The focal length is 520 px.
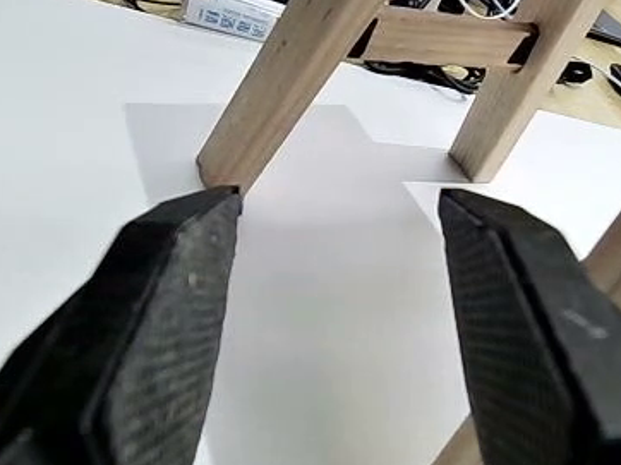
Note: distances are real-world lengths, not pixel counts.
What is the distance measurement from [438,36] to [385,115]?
0.506 feet

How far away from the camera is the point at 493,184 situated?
373 millimetres

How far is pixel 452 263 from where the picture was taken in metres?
0.095

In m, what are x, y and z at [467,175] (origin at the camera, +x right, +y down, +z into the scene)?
(0.115, -0.042, 0.370)

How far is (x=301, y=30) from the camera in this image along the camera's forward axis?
0.728 feet

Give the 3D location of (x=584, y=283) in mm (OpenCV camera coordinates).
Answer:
(34, 6, 64)

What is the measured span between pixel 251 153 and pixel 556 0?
0.196 meters

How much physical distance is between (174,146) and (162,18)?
17.0cm

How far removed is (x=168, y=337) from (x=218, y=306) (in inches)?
0.77

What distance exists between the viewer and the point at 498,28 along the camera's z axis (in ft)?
0.895

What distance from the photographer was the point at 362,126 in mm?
383

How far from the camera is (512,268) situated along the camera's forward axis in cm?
6.7

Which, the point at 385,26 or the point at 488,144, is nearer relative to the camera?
the point at 385,26

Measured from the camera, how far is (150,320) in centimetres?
6.4

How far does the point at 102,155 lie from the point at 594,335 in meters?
0.279

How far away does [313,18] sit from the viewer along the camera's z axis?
0.216 m

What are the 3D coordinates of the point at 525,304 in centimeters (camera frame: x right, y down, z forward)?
(2.6, 0.9, 6.2)

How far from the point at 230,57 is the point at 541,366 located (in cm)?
38.7

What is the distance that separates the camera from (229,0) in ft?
1.326
